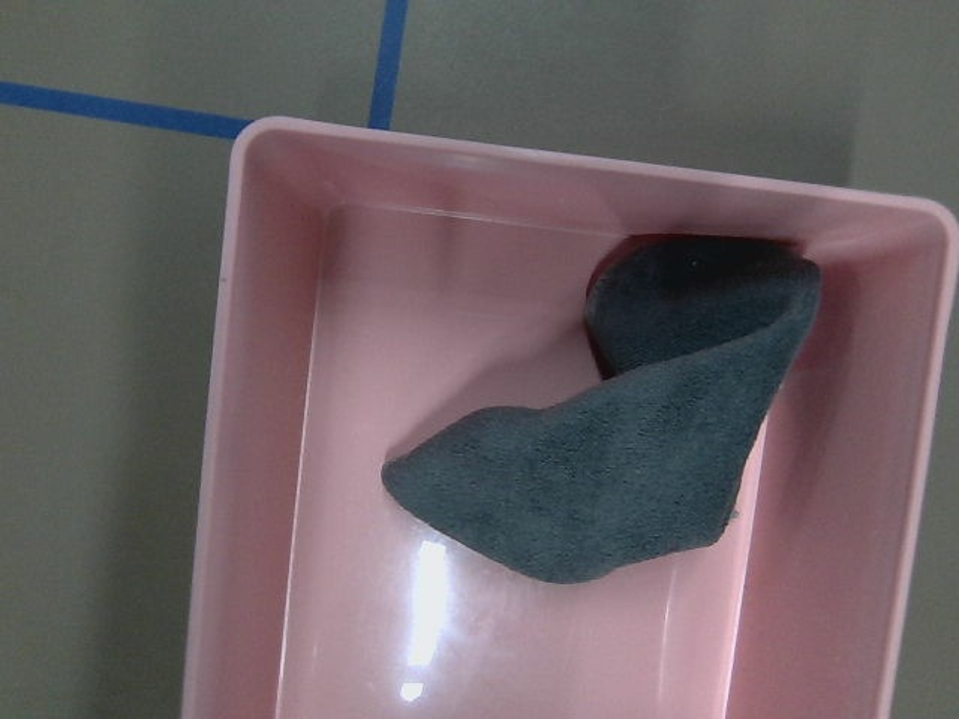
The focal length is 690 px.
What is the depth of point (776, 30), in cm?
32.5
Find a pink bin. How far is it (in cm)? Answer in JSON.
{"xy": [405, 277], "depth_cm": 32.6}
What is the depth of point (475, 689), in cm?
33.9
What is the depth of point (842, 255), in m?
0.285
